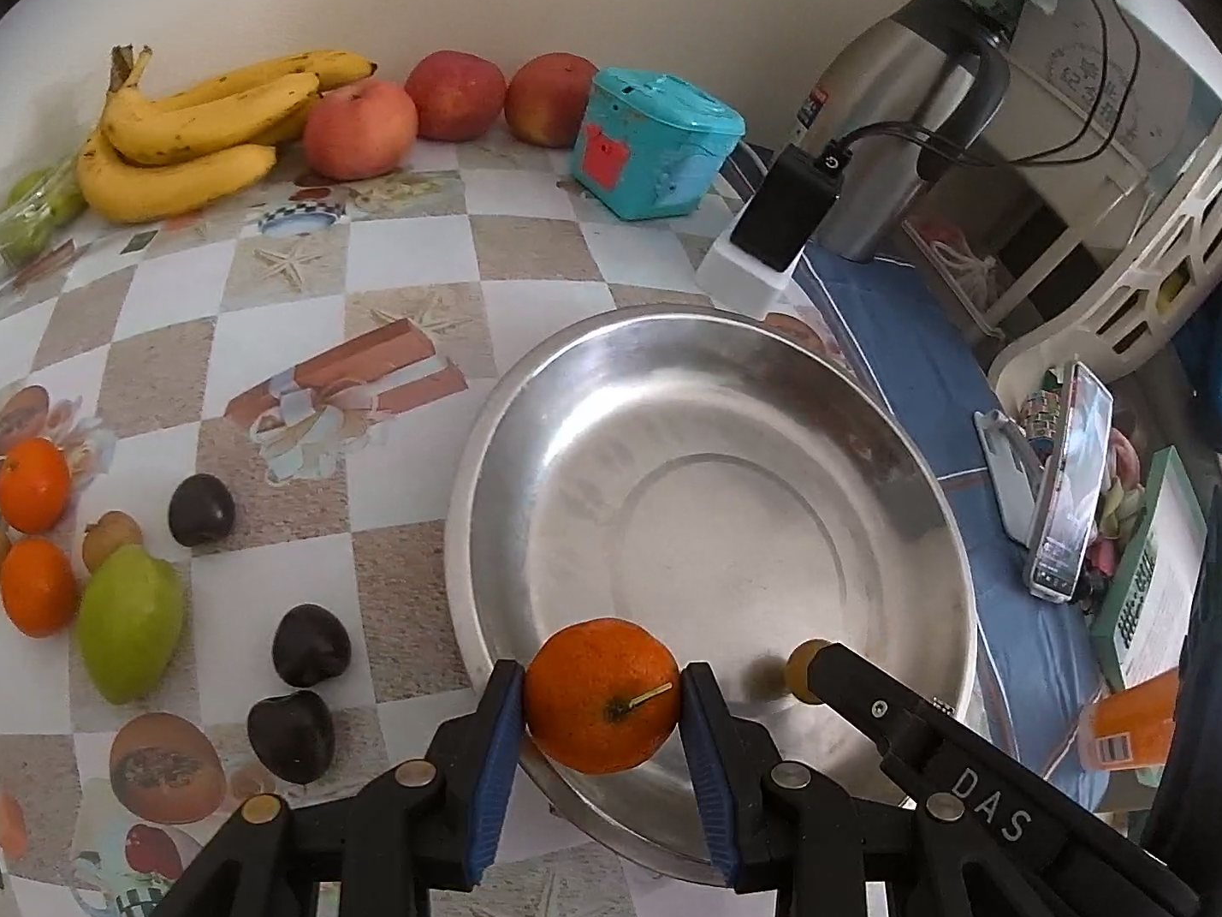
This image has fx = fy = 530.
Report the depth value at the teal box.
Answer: 9.1 inches
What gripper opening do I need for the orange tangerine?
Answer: 1.4 inches
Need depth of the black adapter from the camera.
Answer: 8.8 inches
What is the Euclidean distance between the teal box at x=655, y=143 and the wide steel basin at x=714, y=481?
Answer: 7.7 inches
